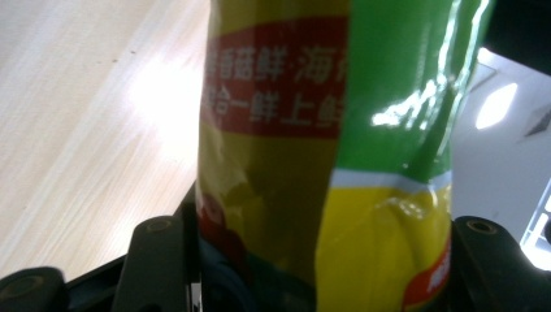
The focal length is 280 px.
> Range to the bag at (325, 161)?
53 millimetres, roughly.
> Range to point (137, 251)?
67 millimetres, roughly.
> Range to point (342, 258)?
56 millimetres, roughly.
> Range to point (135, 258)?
64 millimetres, roughly.
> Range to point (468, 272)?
61 millimetres, roughly.
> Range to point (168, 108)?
235 millimetres, roughly.
